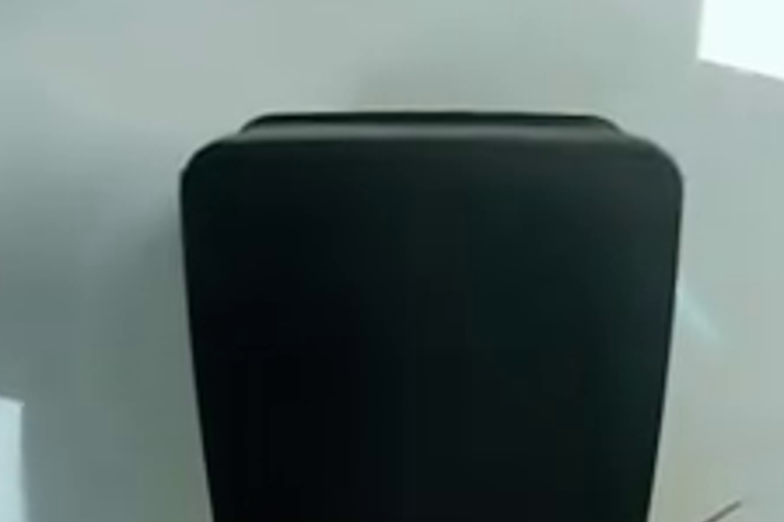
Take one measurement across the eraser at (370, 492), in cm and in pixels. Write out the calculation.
Physical size ≈ 4.9 cm
Edge pixels: (211, 492), (649, 492)
Size in pixels = 649 - 211 = 438 px
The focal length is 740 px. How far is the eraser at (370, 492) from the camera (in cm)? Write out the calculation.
Distance from the camera = focal length · physical size / size in pixels = 740 · 4.9 / 438 = 8.3 cm
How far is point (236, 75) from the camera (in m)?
0.101
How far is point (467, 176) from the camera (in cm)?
6.8
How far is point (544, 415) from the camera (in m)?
0.074
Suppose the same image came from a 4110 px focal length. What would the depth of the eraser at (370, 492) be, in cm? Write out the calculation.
Distance from the camera = focal length · physical size / size in pixels = 4110 · 4.9 / 438 = 46.0 cm
